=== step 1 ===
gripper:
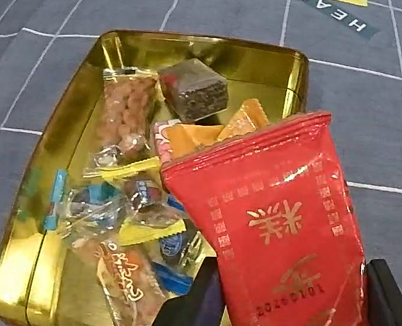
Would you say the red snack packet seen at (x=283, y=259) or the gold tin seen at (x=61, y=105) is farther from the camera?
The gold tin
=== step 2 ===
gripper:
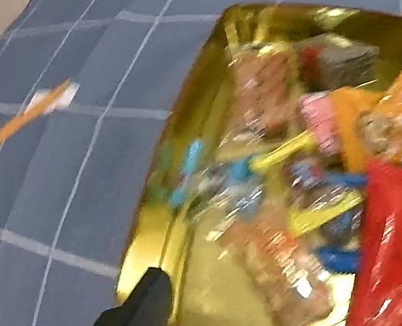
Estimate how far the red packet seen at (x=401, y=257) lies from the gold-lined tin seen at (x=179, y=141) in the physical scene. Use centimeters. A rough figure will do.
About 15 cm
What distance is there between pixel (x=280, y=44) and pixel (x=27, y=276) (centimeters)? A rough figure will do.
About 27 cm
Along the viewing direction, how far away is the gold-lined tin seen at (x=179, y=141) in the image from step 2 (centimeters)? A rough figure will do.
About 23 cm
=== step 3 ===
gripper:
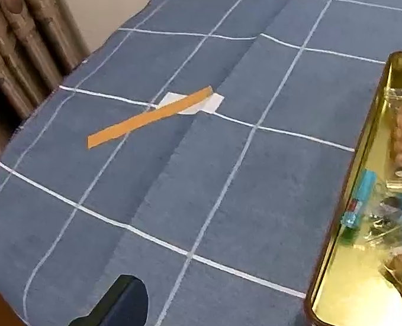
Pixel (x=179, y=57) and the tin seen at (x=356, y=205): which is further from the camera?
Pixel (x=179, y=57)
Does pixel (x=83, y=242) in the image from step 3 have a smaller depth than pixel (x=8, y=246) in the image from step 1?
No
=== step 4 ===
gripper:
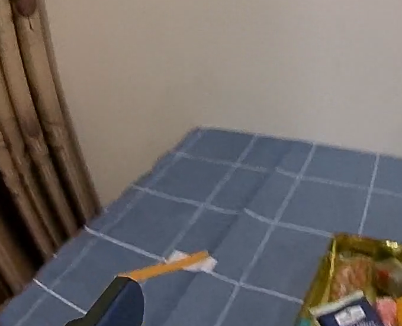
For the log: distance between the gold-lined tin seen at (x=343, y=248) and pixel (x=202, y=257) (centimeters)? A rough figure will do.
About 19 cm
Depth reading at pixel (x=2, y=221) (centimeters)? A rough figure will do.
About 97 cm
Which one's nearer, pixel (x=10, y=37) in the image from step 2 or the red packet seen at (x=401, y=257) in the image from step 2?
The red packet seen at (x=401, y=257) in the image from step 2
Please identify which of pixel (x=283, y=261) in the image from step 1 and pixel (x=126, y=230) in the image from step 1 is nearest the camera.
Pixel (x=283, y=261) in the image from step 1
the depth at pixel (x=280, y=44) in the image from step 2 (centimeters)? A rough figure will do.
About 28 cm
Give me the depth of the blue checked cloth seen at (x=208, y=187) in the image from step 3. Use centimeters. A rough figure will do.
About 29 cm
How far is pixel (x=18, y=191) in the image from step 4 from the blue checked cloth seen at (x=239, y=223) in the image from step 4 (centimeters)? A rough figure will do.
About 75 cm
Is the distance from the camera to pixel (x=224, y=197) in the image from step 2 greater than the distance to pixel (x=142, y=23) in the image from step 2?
No
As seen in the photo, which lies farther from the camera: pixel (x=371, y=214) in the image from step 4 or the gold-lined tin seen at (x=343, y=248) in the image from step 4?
Pixel (x=371, y=214) in the image from step 4
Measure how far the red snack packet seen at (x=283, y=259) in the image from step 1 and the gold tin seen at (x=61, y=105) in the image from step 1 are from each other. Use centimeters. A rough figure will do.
About 22 cm
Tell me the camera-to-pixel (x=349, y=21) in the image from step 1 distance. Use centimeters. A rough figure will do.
About 36 cm
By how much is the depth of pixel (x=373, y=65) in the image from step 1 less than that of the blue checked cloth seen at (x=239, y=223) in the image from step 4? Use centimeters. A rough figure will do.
21 cm
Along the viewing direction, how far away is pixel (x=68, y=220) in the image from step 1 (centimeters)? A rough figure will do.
About 24 cm
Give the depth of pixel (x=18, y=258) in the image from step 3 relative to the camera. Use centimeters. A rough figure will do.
About 30 cm
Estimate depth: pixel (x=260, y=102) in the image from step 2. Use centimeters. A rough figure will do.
About 25 cm
